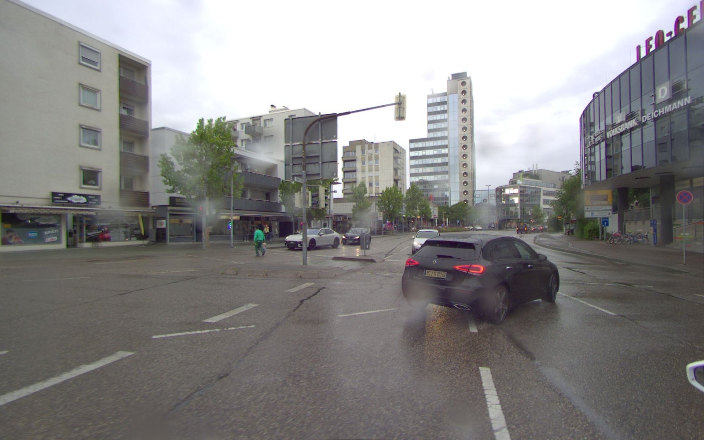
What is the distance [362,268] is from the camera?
12665 millimetres

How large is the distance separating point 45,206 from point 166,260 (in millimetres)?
15540

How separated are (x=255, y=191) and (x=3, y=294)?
114 feet

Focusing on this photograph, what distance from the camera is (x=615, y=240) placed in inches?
1185

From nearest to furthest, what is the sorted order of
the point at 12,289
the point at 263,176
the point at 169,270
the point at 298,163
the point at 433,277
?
the point at 433,277 → the point at 12,289 → the point at 169,270 → the point at 298,163 → the point at 263,176

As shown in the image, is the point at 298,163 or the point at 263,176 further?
the point at 263,176

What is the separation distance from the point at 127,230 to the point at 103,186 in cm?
380

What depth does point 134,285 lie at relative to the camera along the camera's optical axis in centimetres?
840

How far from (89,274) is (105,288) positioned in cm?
246

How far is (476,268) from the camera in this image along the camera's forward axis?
5.48 meters

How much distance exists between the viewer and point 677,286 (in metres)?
9.85

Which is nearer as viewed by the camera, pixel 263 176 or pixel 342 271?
pixel 342 271

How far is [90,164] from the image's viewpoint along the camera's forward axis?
25334 mm

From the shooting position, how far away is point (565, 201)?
4764 centimetres

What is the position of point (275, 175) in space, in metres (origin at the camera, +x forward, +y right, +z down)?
(42.07, -9.27, -5.32)

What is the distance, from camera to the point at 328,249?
806 inches

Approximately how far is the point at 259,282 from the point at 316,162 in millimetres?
6338

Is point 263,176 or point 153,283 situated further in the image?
point 263,176

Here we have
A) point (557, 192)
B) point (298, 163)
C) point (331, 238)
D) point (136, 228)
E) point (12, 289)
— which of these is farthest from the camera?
point (557, 192)

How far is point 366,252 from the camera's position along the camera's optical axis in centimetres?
1716

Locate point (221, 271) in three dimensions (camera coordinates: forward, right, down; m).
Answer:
(11.22, -4.14, 1.44)

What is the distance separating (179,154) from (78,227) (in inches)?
325

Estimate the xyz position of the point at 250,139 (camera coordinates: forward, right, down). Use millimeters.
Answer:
(60969, -17595, -13471)
